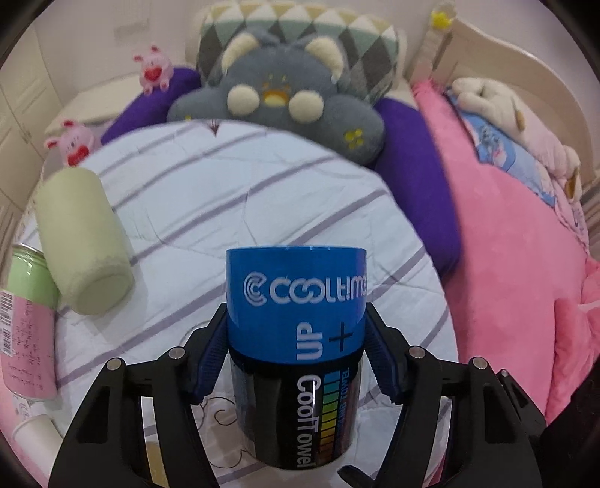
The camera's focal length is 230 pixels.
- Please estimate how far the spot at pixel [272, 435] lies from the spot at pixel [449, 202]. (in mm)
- Estimated: 509 mm.
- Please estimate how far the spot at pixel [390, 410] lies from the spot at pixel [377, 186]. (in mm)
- Estimated: 204 mm.
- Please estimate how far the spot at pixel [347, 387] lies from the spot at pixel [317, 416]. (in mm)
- Estimated: 18 mm.
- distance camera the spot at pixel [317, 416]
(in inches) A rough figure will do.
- About 3 in.
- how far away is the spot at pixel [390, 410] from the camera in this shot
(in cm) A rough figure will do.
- Depth: 13 cm.
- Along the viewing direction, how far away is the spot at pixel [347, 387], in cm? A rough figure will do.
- 8 cm or so.
